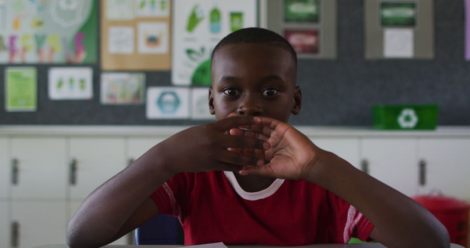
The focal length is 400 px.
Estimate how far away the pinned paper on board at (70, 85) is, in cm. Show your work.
Opposite edges: (47, 83), (93, 83)
Real size ≈ 27.2 cm
Size in pixels = 93 - 47 = 46 px
Depth = focal length · real size / size in pixels = 400 · 27.2 / 46 = 236.5 cm
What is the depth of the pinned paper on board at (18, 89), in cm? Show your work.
Opposite edges: (20, 66), (20, 111)
Real size ≈ 26.8 cm
Size in pixels = 111 - 66 = 45 px
Depth = focal length · real size / size in pixels = 400 · 26.8 / 45 = 238.2 cm
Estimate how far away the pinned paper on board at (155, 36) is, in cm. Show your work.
Opposite edges: (153, 22), (153, 54)
Real size ≈ 19.1 cm
Size in pixels = 54 - 22 = 32 px
Depth = focal length · real size / size in pixels = 400 · 19.1 / 32 = 238.8 cm
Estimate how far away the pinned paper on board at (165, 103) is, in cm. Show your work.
Opposite edges: (146, 103), (189, 103)
Real size ≈ 26.4 cm
Size in pixels = 189 - 146 = 43 px
Depth = focal length · real size / size in pixels = 400 · 26.4 / 43 = 245.6 cm
